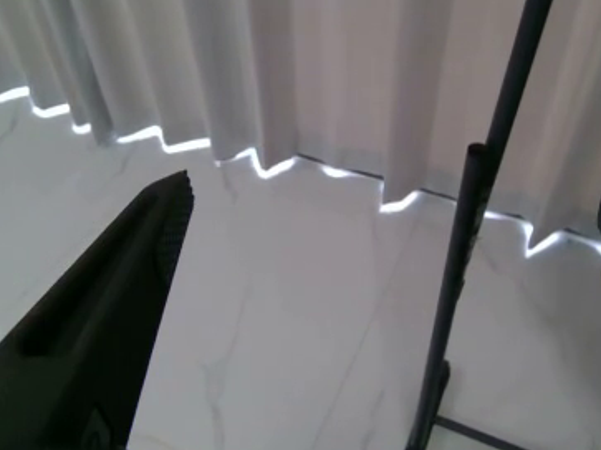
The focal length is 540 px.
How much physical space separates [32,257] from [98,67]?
0.561 metres

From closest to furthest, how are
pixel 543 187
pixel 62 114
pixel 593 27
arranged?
1. pixel 593 27
2. pixel 543 187
3. pixel 62 114

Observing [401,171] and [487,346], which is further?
[401,171]

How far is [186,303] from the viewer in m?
1.339

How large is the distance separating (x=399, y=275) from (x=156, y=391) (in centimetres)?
62.0

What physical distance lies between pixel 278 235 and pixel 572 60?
32.69 inches

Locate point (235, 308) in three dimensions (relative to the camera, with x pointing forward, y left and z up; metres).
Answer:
(1.318, 0.152, -0.200)

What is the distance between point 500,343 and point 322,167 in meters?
0.732

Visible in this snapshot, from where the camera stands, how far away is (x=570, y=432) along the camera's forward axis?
3.435ft

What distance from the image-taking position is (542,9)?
1.427ft

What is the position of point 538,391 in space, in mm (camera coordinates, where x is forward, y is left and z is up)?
(1112, -506, -355)

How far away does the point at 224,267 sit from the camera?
1405mm

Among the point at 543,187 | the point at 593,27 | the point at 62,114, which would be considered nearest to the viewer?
the point at 593,27

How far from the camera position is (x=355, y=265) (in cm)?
138.2

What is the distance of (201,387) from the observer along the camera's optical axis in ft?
3.902

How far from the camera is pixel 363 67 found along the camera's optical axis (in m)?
1.297

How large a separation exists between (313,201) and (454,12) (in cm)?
63.9

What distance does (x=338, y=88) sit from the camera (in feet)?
4.547

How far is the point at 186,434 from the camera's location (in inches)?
44.15

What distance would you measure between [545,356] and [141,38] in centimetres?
128.9

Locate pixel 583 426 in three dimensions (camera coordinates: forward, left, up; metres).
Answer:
(1.052, -0.573, -0.409)

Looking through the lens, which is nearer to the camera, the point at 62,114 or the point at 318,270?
the point at 318,270

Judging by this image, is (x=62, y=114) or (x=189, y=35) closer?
(x=189, y=35)
